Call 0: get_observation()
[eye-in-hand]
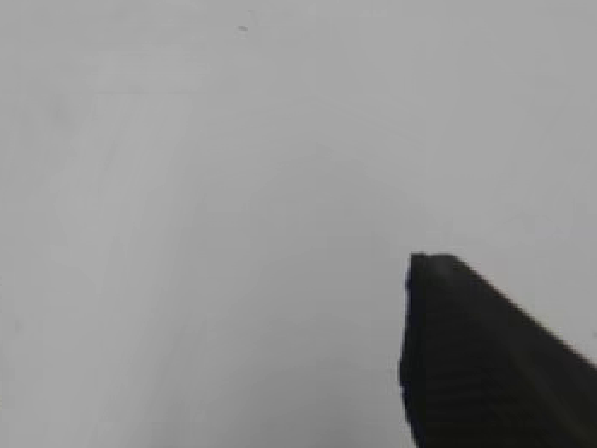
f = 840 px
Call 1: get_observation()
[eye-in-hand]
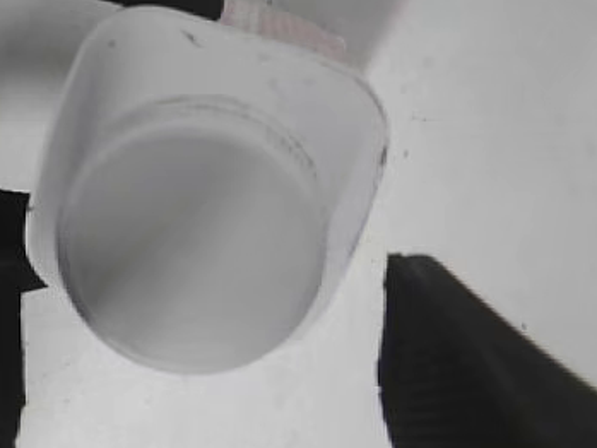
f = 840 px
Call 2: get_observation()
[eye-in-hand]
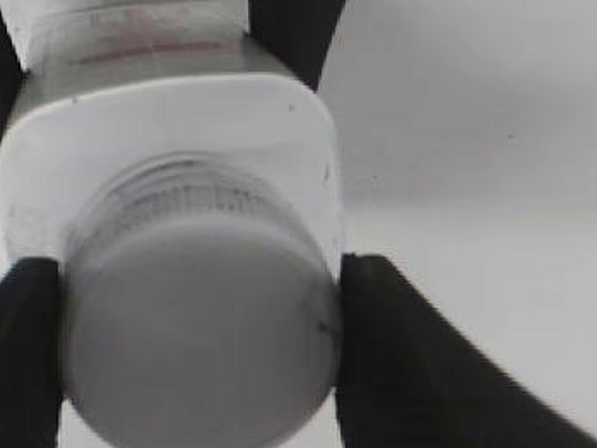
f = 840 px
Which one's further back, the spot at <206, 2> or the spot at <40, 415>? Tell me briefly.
The spot at <206, 2> is farther.
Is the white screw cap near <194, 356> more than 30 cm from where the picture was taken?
No.
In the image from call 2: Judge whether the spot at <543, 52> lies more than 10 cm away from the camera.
Yes.
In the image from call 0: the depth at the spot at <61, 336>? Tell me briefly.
Around 36.5 cm.
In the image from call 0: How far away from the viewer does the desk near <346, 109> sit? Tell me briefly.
Depth: 45.3 cm.
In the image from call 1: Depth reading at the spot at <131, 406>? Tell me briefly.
About 27.2 cm.
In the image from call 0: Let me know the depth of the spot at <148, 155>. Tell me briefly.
Maybe 42.0 cm.
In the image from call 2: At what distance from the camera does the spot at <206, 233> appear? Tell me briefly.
That's 11.1 cm.
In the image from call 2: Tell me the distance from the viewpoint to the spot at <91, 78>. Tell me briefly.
13.4 cm or so.
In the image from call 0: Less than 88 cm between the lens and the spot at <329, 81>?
Yes.
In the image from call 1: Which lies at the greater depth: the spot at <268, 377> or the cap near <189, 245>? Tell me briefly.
I think the spot at <268, 377>.
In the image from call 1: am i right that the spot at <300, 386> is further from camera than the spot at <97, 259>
Yes.
